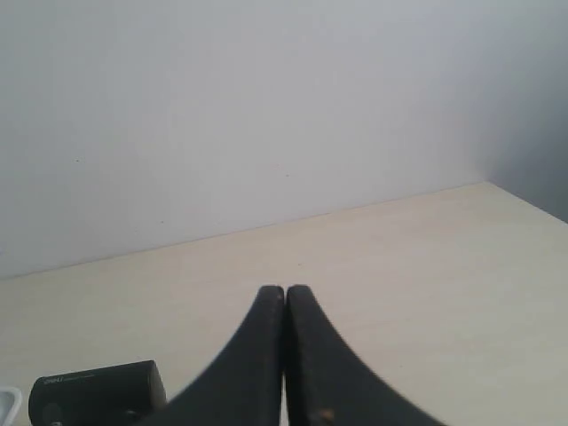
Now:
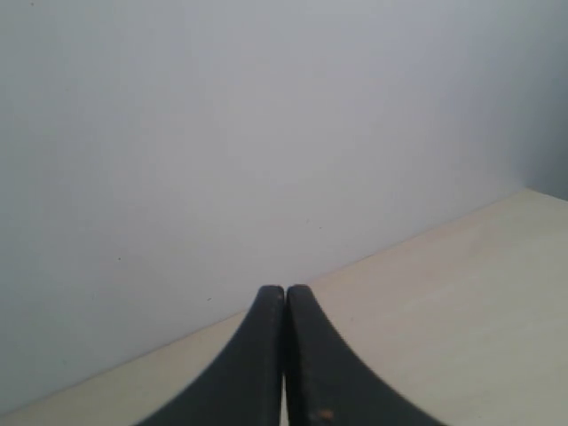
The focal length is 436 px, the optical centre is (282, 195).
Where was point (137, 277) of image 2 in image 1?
[91, 184]
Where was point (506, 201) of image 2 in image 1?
[465, 188]
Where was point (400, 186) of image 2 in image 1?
[372, 152]
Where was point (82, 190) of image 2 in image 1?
[49, 79]
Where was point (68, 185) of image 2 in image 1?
[35, 70]
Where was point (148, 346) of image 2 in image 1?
[89, 256]
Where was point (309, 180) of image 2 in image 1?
[286, 125]
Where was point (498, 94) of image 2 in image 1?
[485, 83]
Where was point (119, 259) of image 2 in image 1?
[75, 161]
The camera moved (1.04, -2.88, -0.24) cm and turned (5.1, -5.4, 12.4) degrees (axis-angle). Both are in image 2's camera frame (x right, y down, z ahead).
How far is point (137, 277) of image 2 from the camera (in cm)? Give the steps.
Match in image 1: (91, 184)
Lens distortion: small
Corrected for the turn = (91, 184) rotated by (-5.1, 5.4, -12.4) degrees = (143, 258)
Shift in y = 258 - 277 = -19 px
Pixels from centre = 258 - 195 = 63 px
Depth = (focal length * move down - pixels from centre * move ahead) / shift = (436 * (-2.88) - 63 * (-0.24)) / (-19) = (-1255.68 - (-15.12)) / (-19) = -1240.56 / (-19) = 65.3 cm
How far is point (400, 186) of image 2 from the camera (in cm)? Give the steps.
Match in image 1: (372, 152)
Lens distortion: small
Corrected for the turn = (372, 152) rotated by (-5.1, 5.4, -12.4) degrees = (407, 167)
Shift in y = 167 - 186 = -19 px
Pixels from centre = 167 - 195 = -28 px
Depth = (focal length * move down - pixels from centre * move ahead) / shift = (436 * (-2.88) - (-28) * (-0.24)) / (-19) = (-1255.68 - 6.72) / (-19) = -1262.4 / (-19) = 66.4 cm
